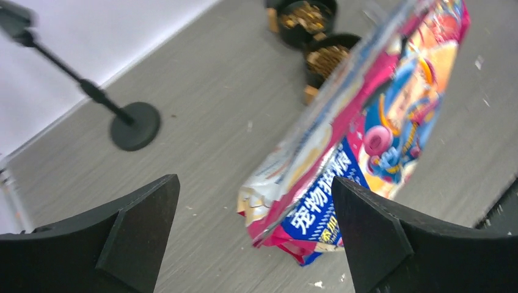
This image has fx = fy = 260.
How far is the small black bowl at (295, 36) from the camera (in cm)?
54.3
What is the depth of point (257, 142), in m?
0.497
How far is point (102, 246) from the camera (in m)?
0.077
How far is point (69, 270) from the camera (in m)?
0.064
